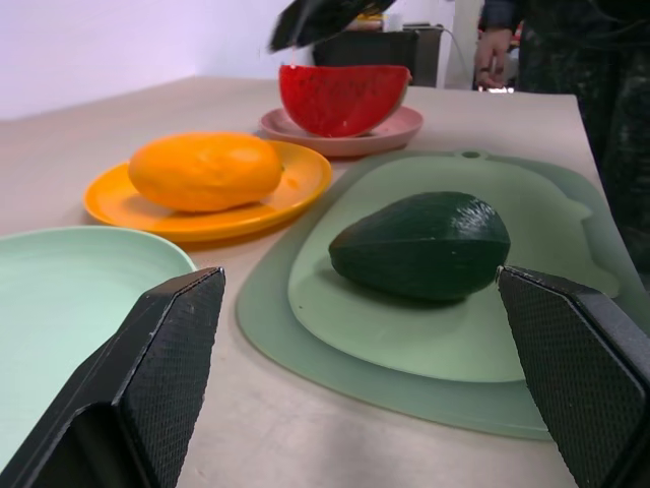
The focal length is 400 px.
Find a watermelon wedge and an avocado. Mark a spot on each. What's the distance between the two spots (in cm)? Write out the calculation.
Watermelon wedge: pixel (343, 99), depth ≈ 44.9 cm
Avocado: pixel (423, 246), depth ≈ 18.9 cm
Gap across the image ≈ 16.8 cm
Depth gap = 44.9 − 18.9 = 26.0 cm
Distance = √(gap across the image² + depth gap²) = √(16.8² + 26.0²) = 31.0 cm
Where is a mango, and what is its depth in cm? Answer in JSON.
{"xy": [206, 171], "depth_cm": 28.5}
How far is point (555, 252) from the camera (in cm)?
24.1
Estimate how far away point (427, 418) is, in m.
0.151
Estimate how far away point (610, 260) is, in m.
0.234
